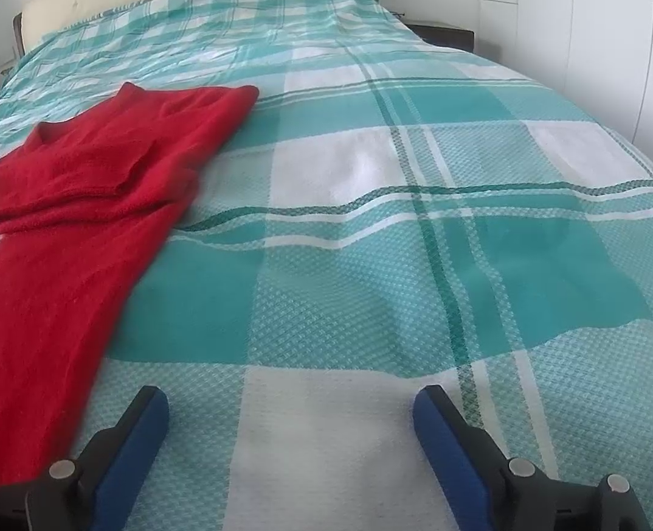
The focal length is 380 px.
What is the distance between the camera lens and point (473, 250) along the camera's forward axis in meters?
0.153

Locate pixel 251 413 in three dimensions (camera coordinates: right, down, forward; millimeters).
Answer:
(-22, 44, 104)

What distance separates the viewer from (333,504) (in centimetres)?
8.5

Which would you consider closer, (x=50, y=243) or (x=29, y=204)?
(x=50, y=243)

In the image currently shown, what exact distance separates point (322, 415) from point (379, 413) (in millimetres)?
17

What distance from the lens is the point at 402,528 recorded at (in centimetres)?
7.9

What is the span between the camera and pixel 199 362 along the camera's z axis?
0.381ft

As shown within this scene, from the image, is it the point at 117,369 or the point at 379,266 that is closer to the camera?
the point at 117,369

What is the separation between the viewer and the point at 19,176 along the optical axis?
0.229 m

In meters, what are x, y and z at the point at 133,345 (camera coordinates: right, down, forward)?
(-0.069, 0.028, 0.119)

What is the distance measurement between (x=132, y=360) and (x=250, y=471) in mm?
58

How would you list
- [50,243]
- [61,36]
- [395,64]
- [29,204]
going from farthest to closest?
[61,36] → [395,64] → [29,204] → [50,243]

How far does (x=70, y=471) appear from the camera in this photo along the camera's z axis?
5.7cm

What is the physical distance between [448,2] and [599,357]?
6.542 ft

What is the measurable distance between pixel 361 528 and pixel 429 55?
456 mm

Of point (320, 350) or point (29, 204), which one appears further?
point (29, 204)

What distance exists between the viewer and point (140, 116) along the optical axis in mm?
294

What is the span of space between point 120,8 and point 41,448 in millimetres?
1704

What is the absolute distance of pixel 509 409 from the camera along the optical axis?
101mm

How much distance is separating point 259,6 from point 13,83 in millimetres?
1114

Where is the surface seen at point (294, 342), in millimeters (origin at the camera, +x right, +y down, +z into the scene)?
(-11, 26, 126)

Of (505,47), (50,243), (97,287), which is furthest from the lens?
(505,47)

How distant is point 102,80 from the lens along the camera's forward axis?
718mm
